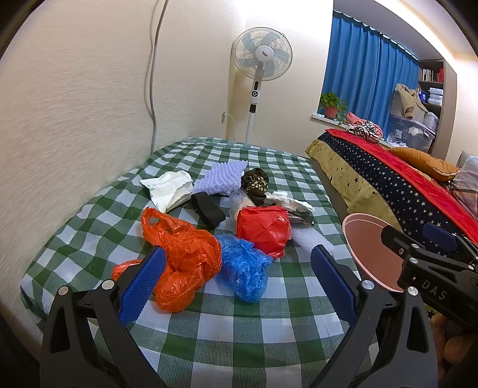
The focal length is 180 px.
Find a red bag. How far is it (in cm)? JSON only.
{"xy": [266, 226], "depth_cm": 24.0}
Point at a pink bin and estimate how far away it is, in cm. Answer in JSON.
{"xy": [377, 264], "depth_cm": 37.9}
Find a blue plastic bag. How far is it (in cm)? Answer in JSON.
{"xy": [243, 272], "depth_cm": 18.3}
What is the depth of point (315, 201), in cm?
38.2
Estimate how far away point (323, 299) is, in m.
0.181
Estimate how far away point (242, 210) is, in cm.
26.3
